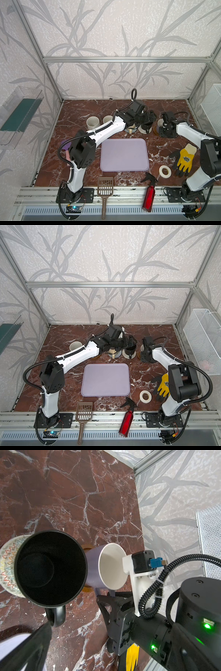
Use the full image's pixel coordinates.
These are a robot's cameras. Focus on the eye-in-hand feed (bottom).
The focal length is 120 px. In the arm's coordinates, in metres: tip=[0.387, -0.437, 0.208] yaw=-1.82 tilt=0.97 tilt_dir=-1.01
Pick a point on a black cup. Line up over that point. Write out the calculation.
Black cup: at (49, 568)
Spot straight below the gripper: (57, 612)
Offset right in the picture ≈ 0.015 m, ignoring height (the point only appears left of the landing spot because of the viewpoint)
Offset up in the picture ≈ 0.060 m
Picture right, in the arm's axes = (cos(yaw), sin(yaw)) = (cos(-1.82), sin(-1.82)) = (-0.247, -0.969)
Picture up, in the arm's axes = (-sin(yaw), cos(yaw)) = (0.969, -0.247)
Move = offset right × picture right + offset up × picture up = 0.015 × (-0.247, -0.969) + 0.060 × (0.969, -0.247) = (0.054, -0.029) m
Goal = tip + move = (0.387, -0.437) + (0.054, -0.029) = (0.441, -0.466) m
Length of the move = √(0.054² + (-0.029)²) = 0.061 m
Already lined up (within 0.02 m)? 0.061 ≥ 0.02, so no
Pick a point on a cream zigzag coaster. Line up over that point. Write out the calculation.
Cream zigzag coaster: at (5, 568)
Spot straight below the gripper: (57, 612)
Offset right in the picture ≈ -0.049 m
Offset up in the picture ≈ 0.057 m
Picture right, in the arm's axes = (cos(yaw), sin(yaw)) = (cos(-1.82), sin(-1.82)) = (-0.247, -0.969)
Picture up, in the arm's axes = (-sin(yaw), cos(yaw)) = (0.969, -0.247)
Move = offset right × picture right + offset up × picture up = -0.049 × (-0.247, -0.969) + 0.057 × (0.969, -0.247) = (0.067, 0.033) m
Goal = tip + move = (0.387, -0.437) + (0.067, 0.033) = (0.454, -0.404) m
Length of the move = √(0.067² + 0.033²) = 0.075 m
Already lined up (within 0.02 m)? 0.075 ≥ 0.02, so no
